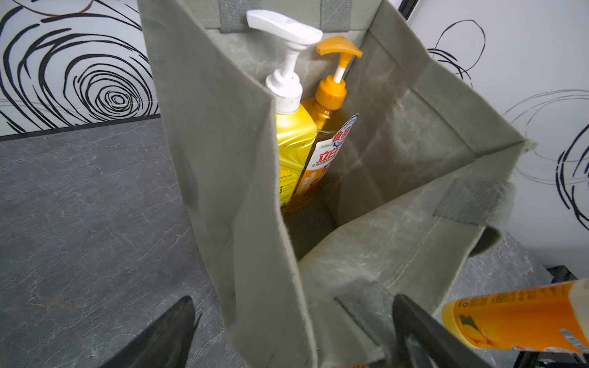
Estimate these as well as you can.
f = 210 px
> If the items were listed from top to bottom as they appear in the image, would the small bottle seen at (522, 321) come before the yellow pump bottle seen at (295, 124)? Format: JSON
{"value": "no"}
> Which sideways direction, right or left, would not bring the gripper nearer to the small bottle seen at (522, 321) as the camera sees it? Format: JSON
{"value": "left"}
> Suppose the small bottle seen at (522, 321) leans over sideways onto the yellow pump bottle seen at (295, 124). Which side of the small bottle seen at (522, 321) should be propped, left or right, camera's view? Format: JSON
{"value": "left"}
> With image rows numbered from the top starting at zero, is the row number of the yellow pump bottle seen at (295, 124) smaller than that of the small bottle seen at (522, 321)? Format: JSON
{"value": "yes"}
